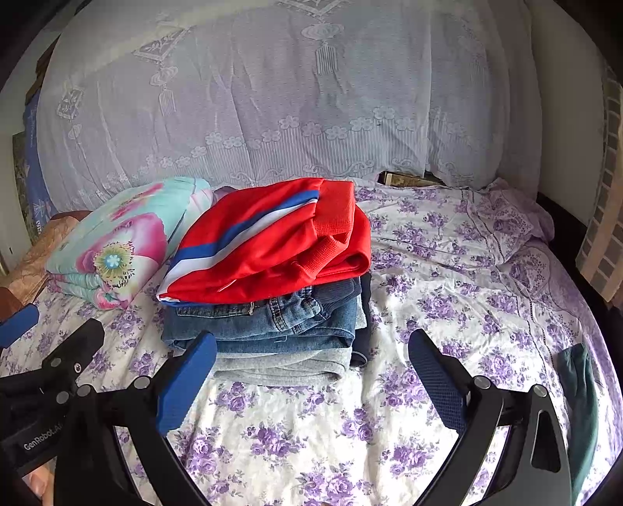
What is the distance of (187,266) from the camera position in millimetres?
250

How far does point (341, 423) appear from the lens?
229 mm

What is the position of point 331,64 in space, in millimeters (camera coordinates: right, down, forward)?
(41, -459, 402)

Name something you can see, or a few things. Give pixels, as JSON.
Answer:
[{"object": "dark green cloth", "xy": [580, 393]}]

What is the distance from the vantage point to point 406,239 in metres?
0.462

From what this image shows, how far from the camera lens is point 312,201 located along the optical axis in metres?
0.238

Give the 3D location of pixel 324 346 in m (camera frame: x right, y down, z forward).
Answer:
(0.011, 0.086, 0.246)

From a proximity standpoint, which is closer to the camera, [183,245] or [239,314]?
[239,314]

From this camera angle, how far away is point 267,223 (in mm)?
232

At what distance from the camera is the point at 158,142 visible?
53.1 centimetres

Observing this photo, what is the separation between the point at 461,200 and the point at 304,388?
21.50 inches

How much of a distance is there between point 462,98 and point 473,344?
0.547 meters

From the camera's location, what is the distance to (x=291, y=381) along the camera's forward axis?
0.268 metres

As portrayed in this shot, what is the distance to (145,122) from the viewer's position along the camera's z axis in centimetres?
48.2

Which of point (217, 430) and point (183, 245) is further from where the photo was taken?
point (183, 245)

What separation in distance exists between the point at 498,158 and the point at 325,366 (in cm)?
67.6

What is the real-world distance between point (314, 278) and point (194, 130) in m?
0.594

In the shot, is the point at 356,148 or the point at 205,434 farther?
the point at 356,148
